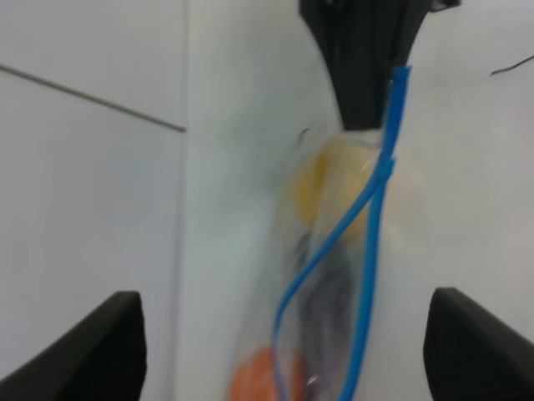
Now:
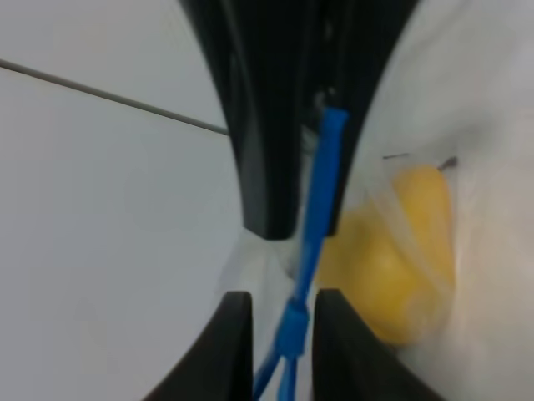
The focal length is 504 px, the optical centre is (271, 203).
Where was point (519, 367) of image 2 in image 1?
[446, 212]
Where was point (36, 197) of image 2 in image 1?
[3, 139]
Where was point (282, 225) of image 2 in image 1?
moved
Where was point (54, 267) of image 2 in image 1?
[29, 206]
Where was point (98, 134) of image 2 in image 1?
[52, 80]
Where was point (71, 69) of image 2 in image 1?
[22, 17]
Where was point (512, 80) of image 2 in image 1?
[420, 36]
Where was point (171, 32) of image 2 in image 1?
out of view
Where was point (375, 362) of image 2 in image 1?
on the gripper
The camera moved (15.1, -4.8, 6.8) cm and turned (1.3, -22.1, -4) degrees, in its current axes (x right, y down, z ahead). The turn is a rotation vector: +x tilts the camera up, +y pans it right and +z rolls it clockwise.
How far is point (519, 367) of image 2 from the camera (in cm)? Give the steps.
In image 1: (446, 212)
Lens distortion: small
With the camera's turn undone = (446, 212) rotated by (-1.3, 22.1, 4) degrees = (711, 251)
Parallax in x = 711 - 519 = 192 px
Pixels from centre = 711 - 271 = 440 px
Depth = (focal length * move right - pixels from centre * move ahead) / parallax = (504 * 15.1 - 440 * 6.8) / 192 = (7610.4 - 2992) / 192 = 4618.4 / 192 = 24.1 cm
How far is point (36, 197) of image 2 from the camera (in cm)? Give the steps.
In image 1: (3, 139)
Lens distortion: small
With the camera's turn undone = (3, 139) rotated by (-1.3, 22.1, 4) degrees = (223, 147)
Parallax in x = 223 - 36 = 187 px
Pixels from centre = 223 - 271 = -48 px
Depth = (focal length * move right - pixels from centre * move ahead) / parallax = (504 * 15.1 - (-48) * 6.8) / 187 = (7610.4 - (-326.4)) / 187 = 7936.8 / 187 = 42.4 cm
